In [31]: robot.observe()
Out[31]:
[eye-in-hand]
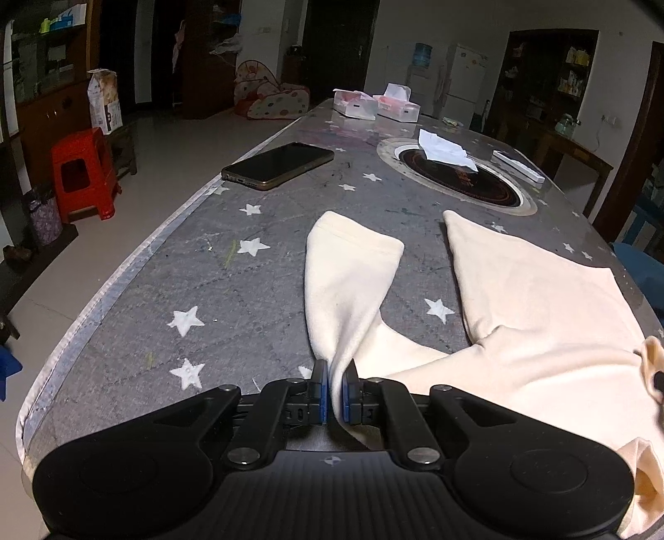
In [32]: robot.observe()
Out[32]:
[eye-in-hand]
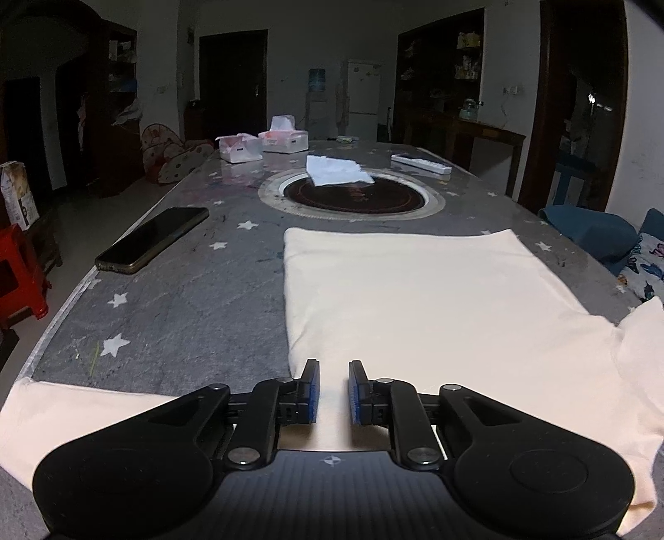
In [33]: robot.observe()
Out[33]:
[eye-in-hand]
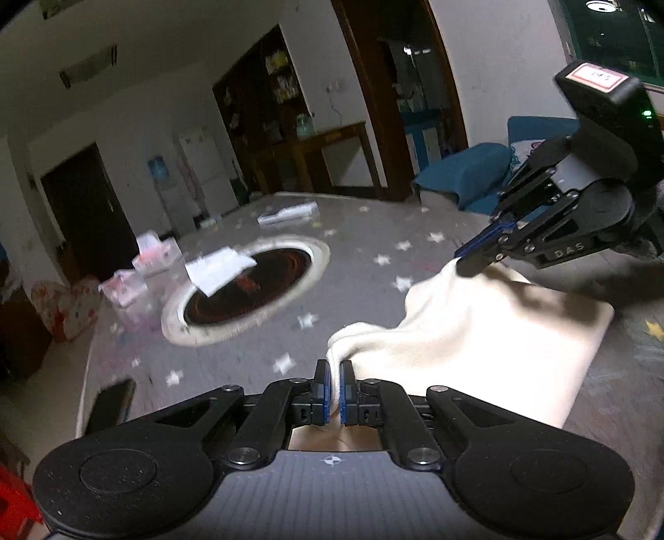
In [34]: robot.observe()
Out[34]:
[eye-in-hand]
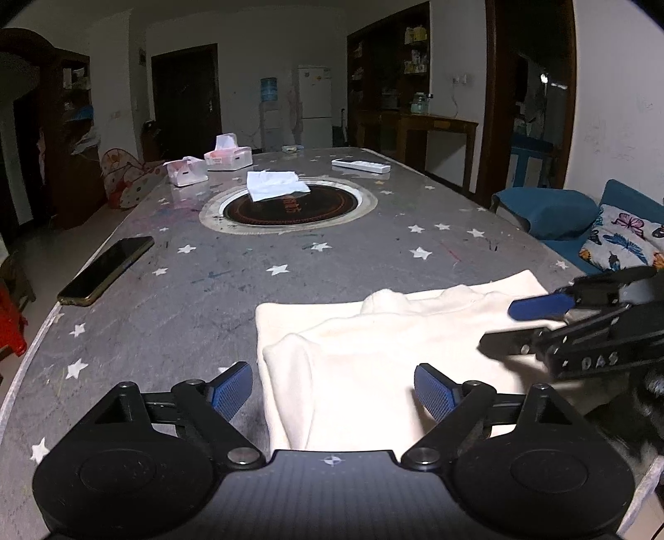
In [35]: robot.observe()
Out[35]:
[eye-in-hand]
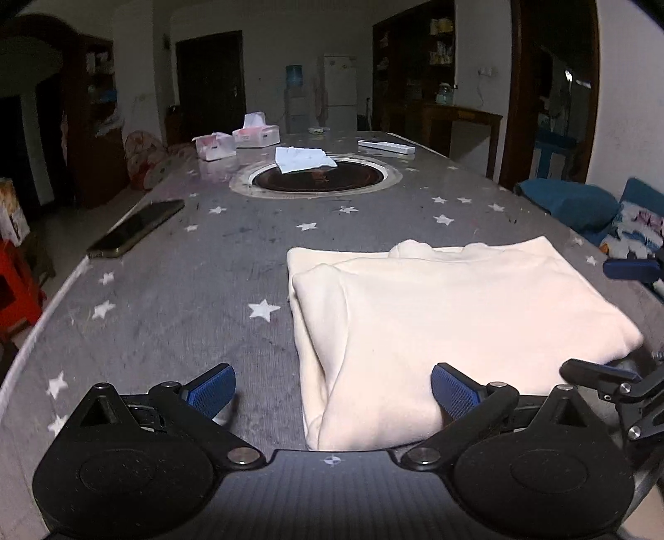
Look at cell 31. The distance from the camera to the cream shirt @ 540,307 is 9.3 inches.
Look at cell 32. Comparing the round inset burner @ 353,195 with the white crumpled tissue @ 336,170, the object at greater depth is the white crumpled tissue.
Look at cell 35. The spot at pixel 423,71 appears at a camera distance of 115.5 inches.
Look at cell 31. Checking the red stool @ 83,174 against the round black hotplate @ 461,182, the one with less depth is the round black hotplate.
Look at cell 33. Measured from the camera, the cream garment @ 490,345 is 7.2 inches away.
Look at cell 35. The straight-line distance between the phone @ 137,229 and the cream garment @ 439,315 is 15.0 inches.
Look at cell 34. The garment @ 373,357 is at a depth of 7.5 inches.
